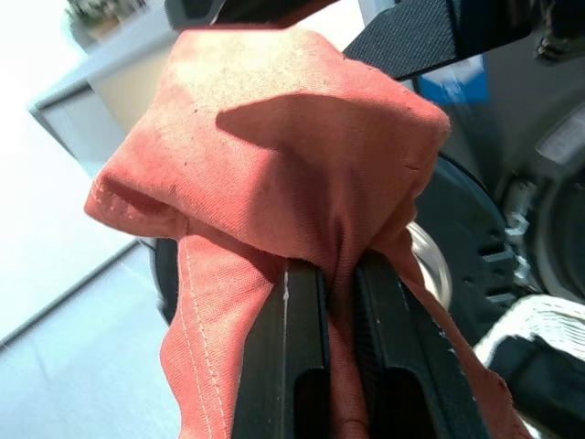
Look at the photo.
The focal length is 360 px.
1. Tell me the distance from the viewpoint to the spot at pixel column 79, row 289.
about 150.7 centimeters
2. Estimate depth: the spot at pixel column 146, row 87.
about 64.5 centimeters
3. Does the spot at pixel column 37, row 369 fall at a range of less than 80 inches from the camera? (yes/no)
yes
